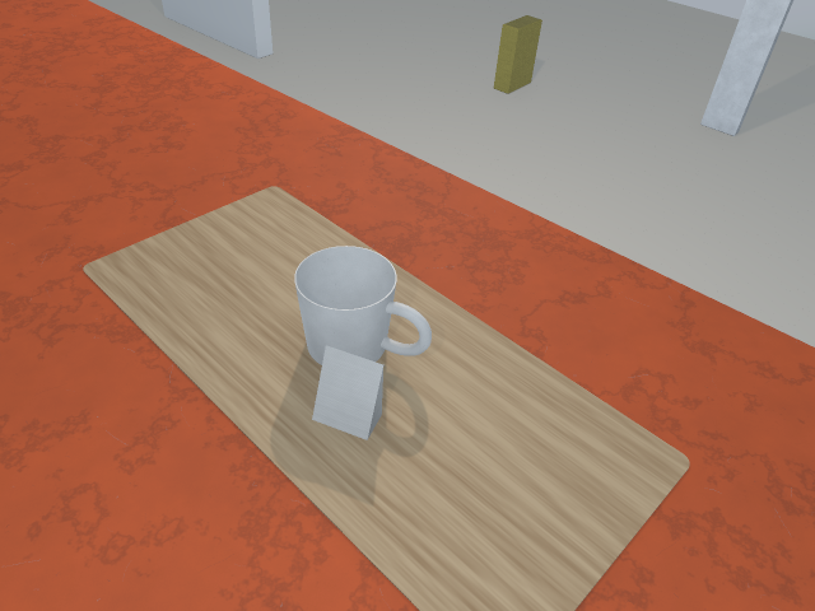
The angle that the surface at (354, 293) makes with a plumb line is 5°.
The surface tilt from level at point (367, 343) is 85°.
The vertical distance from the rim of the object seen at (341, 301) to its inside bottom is 66 mm.
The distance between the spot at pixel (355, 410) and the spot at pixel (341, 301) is 126 mm.
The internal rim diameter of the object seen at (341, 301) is 79 mm.
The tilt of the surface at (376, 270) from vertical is 5°.
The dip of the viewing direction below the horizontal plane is 42°.
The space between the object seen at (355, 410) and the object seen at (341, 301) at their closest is 23 mm.
